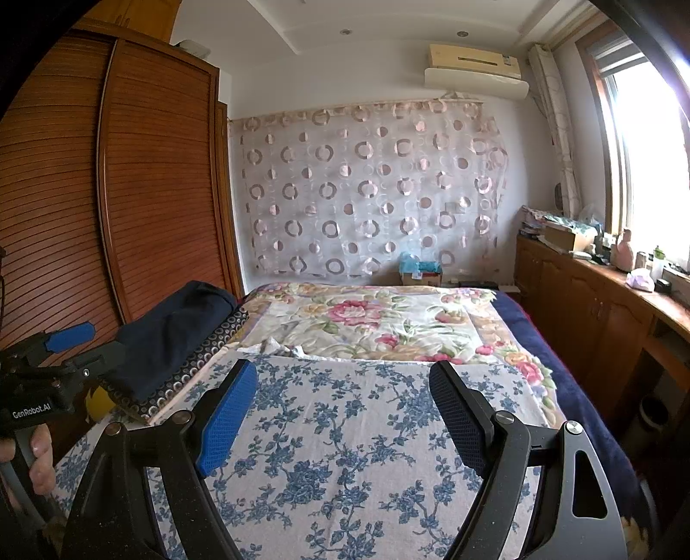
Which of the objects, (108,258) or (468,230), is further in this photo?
(468,230)

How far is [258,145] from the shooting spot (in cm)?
197.8

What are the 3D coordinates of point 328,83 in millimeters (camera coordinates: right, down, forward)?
(-128, -1696, 1743)

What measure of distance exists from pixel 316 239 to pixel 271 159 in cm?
77.4

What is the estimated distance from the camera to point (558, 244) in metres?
1.36

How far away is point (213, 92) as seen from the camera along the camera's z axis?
3.339ft

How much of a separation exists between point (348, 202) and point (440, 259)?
84.1cm

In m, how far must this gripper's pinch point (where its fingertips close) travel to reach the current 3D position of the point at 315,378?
0.35

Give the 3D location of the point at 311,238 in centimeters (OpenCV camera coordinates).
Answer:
(-26.6, -46.1, 219.3)

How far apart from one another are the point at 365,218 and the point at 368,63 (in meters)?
1.34

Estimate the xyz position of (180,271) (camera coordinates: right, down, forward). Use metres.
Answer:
(-0.704, -0.104, 1.050)

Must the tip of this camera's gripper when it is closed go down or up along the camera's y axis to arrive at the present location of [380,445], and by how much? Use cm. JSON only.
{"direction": "down", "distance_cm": 16.0}

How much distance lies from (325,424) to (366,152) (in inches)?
78.87

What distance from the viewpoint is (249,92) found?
1.84m

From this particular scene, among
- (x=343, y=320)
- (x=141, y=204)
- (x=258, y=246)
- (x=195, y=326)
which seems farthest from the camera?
(x=258, y=246)

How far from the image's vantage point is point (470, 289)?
1.47 m

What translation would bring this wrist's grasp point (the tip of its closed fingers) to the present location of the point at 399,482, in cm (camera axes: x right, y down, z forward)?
(6.3, 18.3, 14.0)

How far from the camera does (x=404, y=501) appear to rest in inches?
9.59

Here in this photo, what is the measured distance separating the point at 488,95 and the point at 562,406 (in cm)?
221.2

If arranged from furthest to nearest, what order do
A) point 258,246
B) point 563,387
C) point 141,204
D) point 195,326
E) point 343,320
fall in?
point 258,246 → point 343,320 → point 141,204 → point 563,387 → point 195,326

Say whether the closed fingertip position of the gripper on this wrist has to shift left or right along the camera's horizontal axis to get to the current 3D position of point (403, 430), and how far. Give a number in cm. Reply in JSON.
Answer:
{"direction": "right", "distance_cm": 8.1}

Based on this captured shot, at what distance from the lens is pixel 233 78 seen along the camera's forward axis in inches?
70.75

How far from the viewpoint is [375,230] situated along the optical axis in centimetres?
210.2

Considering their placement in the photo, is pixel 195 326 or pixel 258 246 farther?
pixel 258 246

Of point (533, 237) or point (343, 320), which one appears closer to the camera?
point (343, 320)

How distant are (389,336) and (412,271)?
1.04m

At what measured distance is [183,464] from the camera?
0.06 meters
